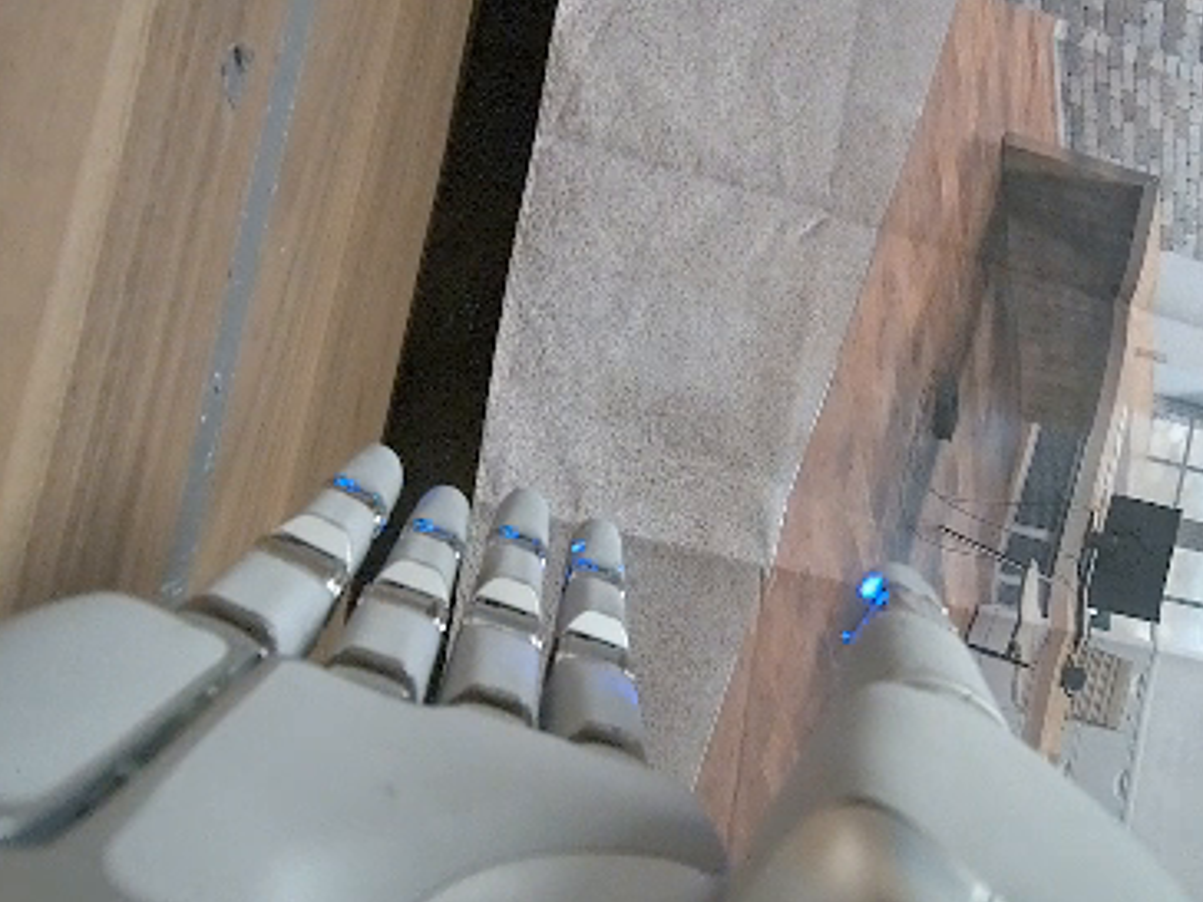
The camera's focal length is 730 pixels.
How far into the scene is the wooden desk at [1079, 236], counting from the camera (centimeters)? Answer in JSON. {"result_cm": 50.5}
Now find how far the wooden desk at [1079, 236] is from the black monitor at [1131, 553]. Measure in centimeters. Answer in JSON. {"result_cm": 20.6}
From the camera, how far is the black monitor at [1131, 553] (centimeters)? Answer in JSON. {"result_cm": 50.7}
